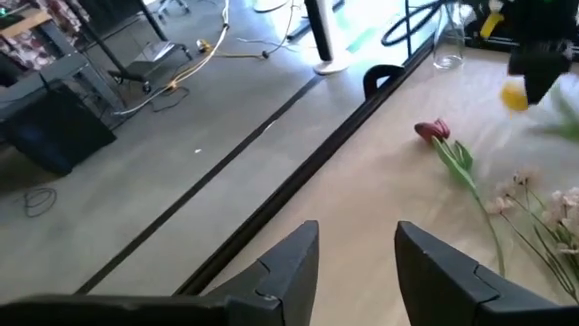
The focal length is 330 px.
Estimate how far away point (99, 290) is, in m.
1.54
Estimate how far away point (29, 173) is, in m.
2.41
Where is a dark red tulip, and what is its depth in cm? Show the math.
Location: (430, 130)
Endpoints: (418, 134), (448, 128)
Size in the image = √((448 − 418)² + (134 − 128)²) = 31 px
True size ≈ 4.8 cm
Distance from the camera = focal length × true size ÷ size in the image = 330 × 4.8 ÷ 31 = 51.1 cm
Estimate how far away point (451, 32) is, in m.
0.60
